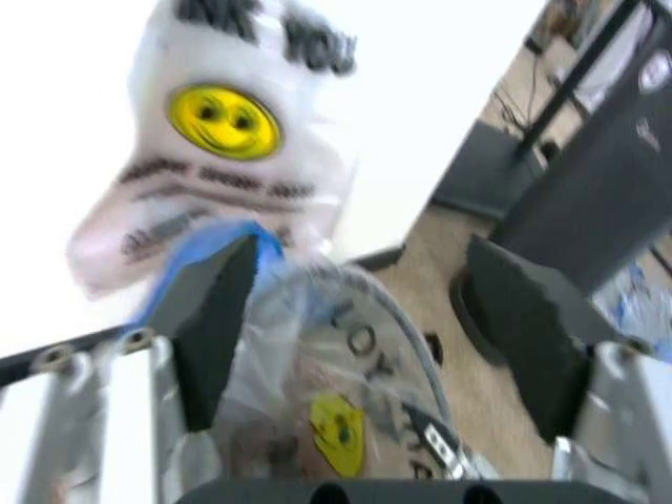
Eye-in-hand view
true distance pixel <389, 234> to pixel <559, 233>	344 millimetres
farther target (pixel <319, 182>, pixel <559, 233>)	pixel <559, 233>
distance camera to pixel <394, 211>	750 millimetres
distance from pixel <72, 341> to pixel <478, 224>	1086 millimetres
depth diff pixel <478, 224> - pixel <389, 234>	328 millimetres
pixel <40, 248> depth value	376 millimetres
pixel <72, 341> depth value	492 millimetres
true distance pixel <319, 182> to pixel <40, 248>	321 millimetres
